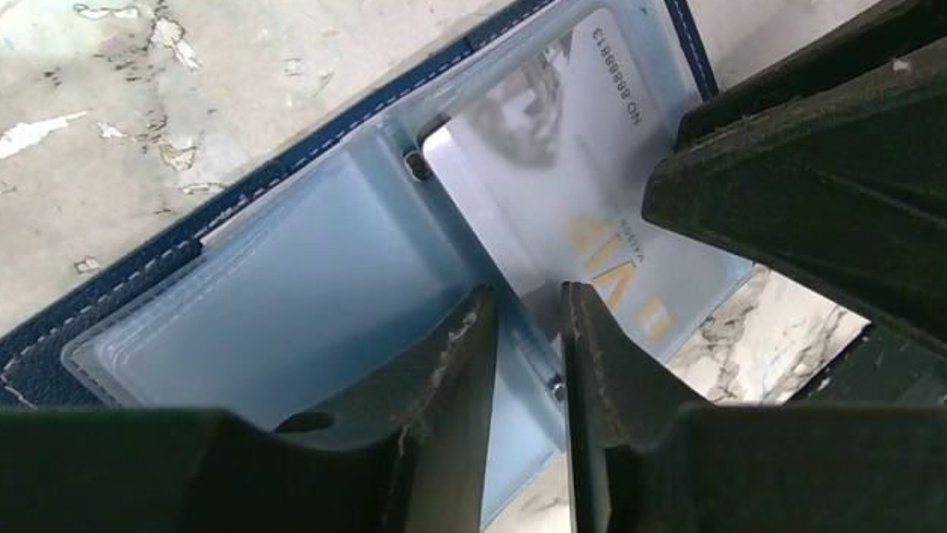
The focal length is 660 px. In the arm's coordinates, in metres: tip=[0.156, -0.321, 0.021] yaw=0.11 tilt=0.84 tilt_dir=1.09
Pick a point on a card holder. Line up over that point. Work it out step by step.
Card holder: pixel (310, 274)
Spot straight below the gripper: (524, 293)
Gap right in the picture ≈ -0.046 m
Gap up in the picture ≈ 0.011 m
Picture right, in the arm's axes = (cos(yaw), sin(yaw)) = (cos(0.11), sin(0.11)) = (0.994, 0.110)
Picture up, in the arm's axes = (-sin(yaw), cos(yaw)) = (-0.110, 0.994)
Move = gap right × picture right + gap up × picture up = -0.046 × (0.994, 0.110) + 0.011 × (-0.110, 0.994) = (-0.047, 0.006) m
New position = tip + move = (0.156, -0.321) + (-0.047, 0.006) = (0.109, -0.315) m
Distance to move = √((-0.047)² + 0.006²) = 0.047 m
Lined up before moving (within 0.02 m)? 0.047 ≥ 0.02, so no
